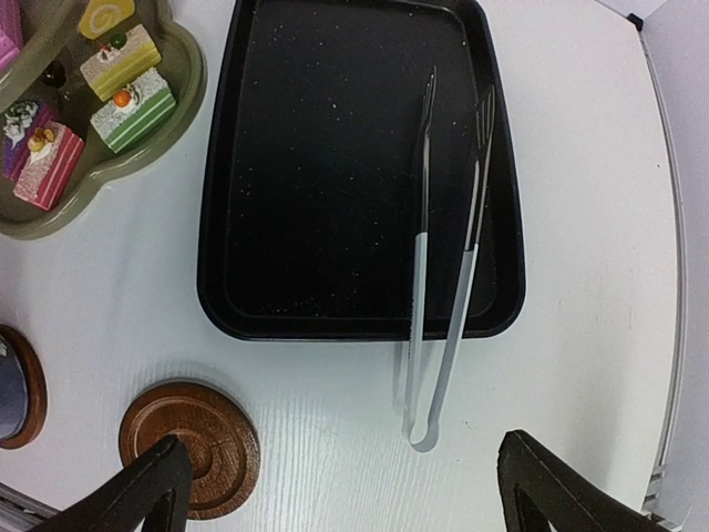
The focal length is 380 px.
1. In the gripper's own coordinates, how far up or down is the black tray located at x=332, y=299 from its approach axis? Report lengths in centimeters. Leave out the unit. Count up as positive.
-5.5
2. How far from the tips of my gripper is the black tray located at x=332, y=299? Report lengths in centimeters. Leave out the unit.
18.4
